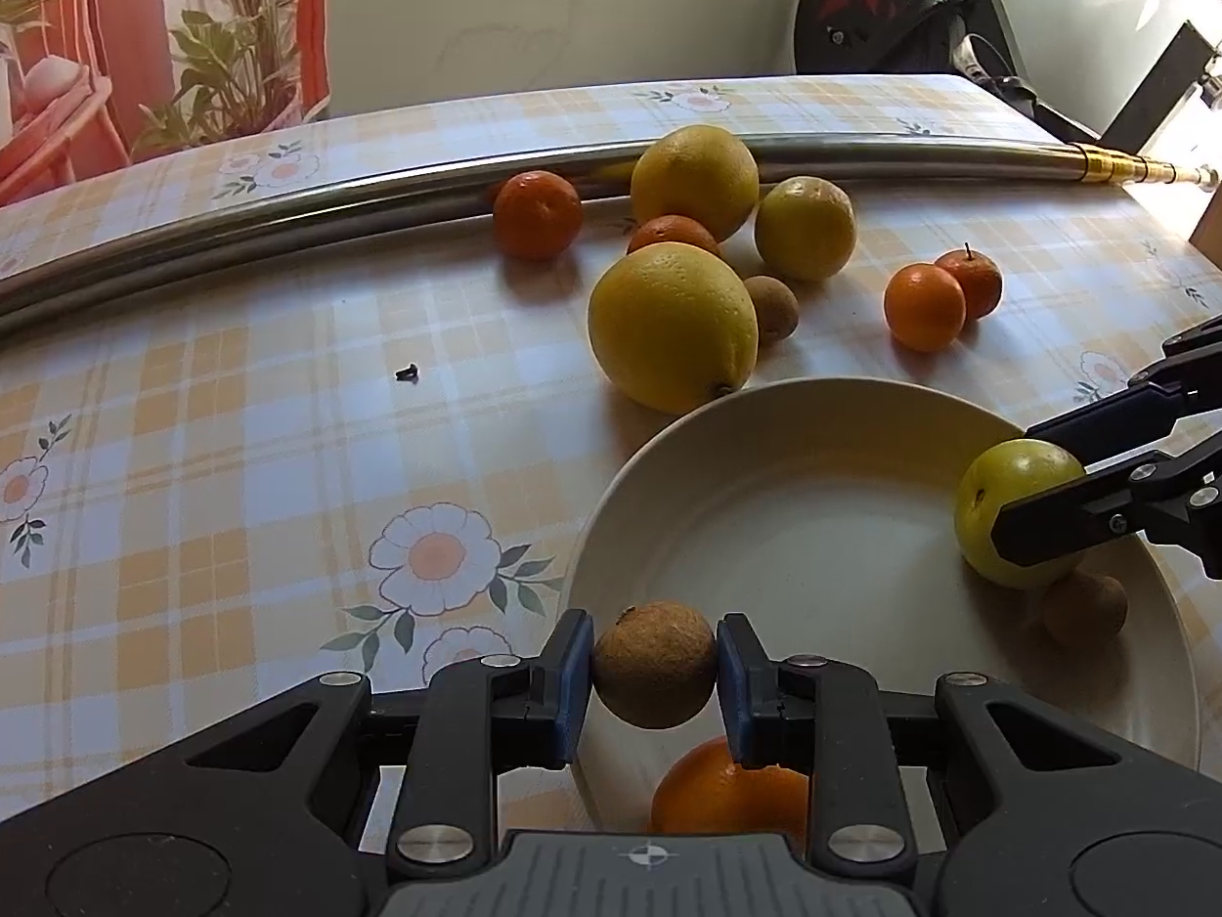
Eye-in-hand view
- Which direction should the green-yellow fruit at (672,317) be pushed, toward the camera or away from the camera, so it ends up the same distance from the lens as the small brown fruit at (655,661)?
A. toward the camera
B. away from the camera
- A. toward the camera
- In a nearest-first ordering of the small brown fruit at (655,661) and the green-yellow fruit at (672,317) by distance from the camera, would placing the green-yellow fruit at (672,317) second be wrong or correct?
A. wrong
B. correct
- B. correct
